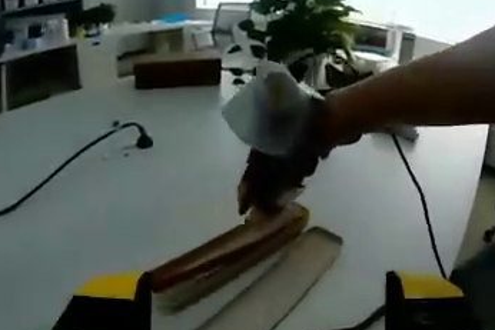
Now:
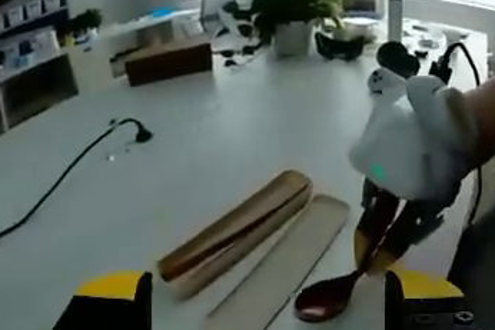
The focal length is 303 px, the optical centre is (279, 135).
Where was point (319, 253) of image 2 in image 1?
[309, 283]
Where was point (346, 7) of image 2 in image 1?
[358, 40]
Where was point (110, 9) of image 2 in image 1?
[125, 7]
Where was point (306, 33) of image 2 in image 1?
[317, 62]
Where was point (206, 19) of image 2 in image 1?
[218, 32]
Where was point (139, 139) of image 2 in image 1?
[140, 145]
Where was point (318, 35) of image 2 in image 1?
[328, 65]
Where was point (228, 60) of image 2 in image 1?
[236, 78]
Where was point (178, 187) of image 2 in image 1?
[175, 200]
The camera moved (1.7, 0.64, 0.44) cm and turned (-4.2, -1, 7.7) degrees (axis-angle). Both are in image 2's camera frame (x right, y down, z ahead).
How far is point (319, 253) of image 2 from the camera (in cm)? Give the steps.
In image 1: (309, 283)
Lens distortion: too large to triangulate
Estimated depth: about 33.4 cm
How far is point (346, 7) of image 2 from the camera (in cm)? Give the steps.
In image 1: (358, 40)
Lens distortion: too large to triangulate
Estimated depth: about 204.5 cm
